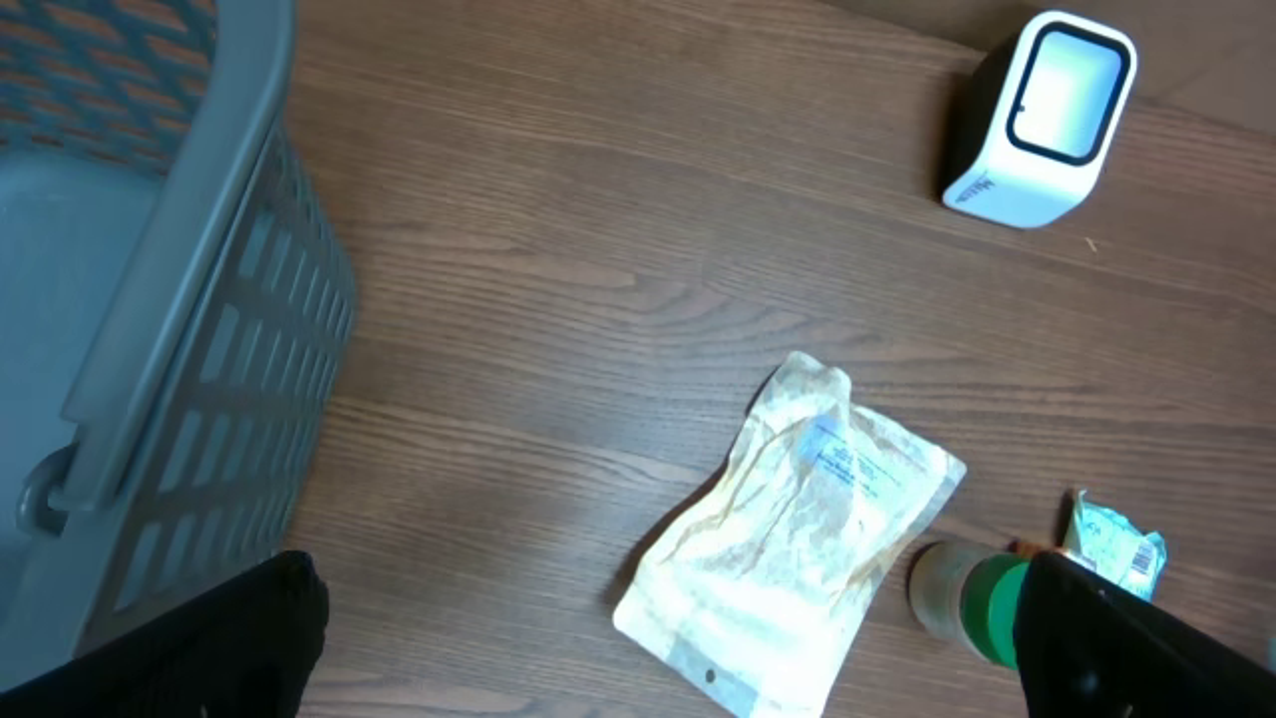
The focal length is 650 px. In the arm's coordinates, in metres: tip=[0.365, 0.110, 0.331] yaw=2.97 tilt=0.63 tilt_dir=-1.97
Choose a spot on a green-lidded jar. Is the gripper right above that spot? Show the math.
Green-lidded jar: at (946, 591)
Spot straight below the gripper: (551, 492)
Gap right in the picture ~ 0.245 m
Gap up in the picture ~ -0.058 m
Picture right, in the arm's axes = (cos(yaw), sin(yaw)) = (cos(2.97), sin(2.97)) = (-0.985, 0.171)
Picture up, in the arm's axes = (-sin(yaw), cos(yaw)) = (-0.171, -0.985)
Move = gap right * picture right + gap up * picture up = 0.245 * (-0.985, 0.171) + (-0.058) * (-0.171, -0.985) = (-0.231, 0.099) m
Target = tip + move = (0.365, 0.110) + (-0.231, 0.099) = (0.134, 0.209) m
Distance to move = sqrt((-0.231)**2 + 0.099**2) = 0.251 m
Lined up (within 0.02 m)? 0.251 >= 0.02, so no
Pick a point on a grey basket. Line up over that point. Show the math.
Grey basket: at (180, 278)
Spot straight below the gripper: (551, 492)
Gap right in the picture ~ -0.101 m
Gap up in the picture ~ 0.063 m
Picture right, in the arm's axes = (cos(yaw), sin(yaw)) = (cos(2.97), sin(2.97)) = (-0.985, 0.171)
Picture up, in the arm's axes = (-sin(yaw), cos(yaw)) = (-0.171, -0.985)
Move = gap right * picture right + gap up * picture up = -0.101 * (-0.985, 0.171) + 0.063 * (-0.171, -0.985) = (0.089, -0.079) m
Target = tip + move = (0.365, 0.110) + (0.089, -0.079) = (0.454, 0.031) m
Distance to move = sqrt(0.089**2 + (-0.079)**2) = 0.119 m
Already lined up (within 0.02 m)? 0.119 >= 0.02, so no
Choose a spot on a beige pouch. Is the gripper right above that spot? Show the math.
Beige pouch: at (760, 575)
Spot straight below the gripper: (551, 492)
Gap right in the picture ~ 0.133 m
Gap up in the picture ~ -0.050 m
Picture right, in the arm's axes = (cos(yaw), sin(yaw)) = (cos(2.97), sin(2.97)) = (-0.985, 0.171)
Picture up, in the arm's axes = (-sin(yaw), cos(yaw)) = (-0.171, -0.985)
Move = gap right * picture right + gap up * picture up = 0.133 * (-0.985, 0.171) + (-0.050) * (-0.171, -0.985) = (-0.122, 0.072) m
Target = tip + move = (0.365, 0.110) + (-0.122, 0.072) = (0.243, 0.182) m
Distance to move = sqrt((-0.122)**2 + 0.072**2) = 0.142 m
Lined up (within 0.02 m)? 0.142 >= 0.02, so no
